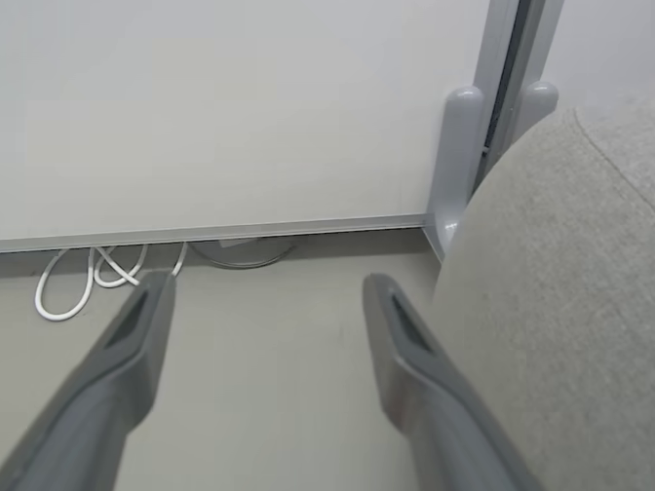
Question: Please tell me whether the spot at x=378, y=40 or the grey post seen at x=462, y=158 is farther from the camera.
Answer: Looks like the grey post seen at x=462, y=158.

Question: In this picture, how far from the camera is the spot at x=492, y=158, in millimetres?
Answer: The spot at x=492, y=158 sits about 590 mm away.

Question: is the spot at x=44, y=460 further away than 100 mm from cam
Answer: nope

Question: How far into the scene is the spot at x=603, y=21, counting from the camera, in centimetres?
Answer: Its depth is about 50.1 cm.

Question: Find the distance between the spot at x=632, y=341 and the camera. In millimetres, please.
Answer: Close to 172 mm.

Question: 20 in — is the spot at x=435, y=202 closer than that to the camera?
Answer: nope

